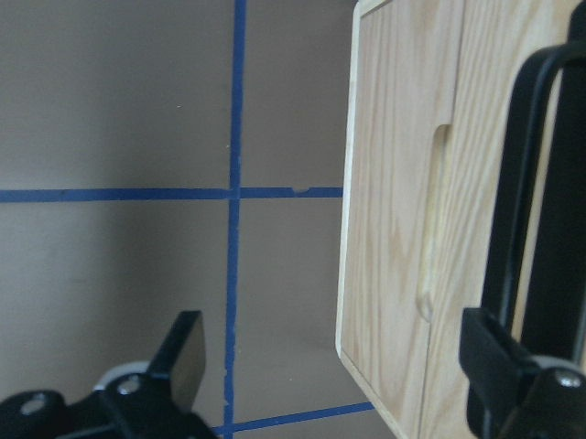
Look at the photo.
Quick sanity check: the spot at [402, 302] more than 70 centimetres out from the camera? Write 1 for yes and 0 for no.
0
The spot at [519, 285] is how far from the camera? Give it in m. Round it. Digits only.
0.17
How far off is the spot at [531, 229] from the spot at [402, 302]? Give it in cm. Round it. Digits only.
15
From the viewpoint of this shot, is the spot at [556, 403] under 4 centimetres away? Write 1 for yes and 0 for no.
0
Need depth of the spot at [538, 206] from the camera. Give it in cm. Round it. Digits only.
17
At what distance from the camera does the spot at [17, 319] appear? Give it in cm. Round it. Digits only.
36
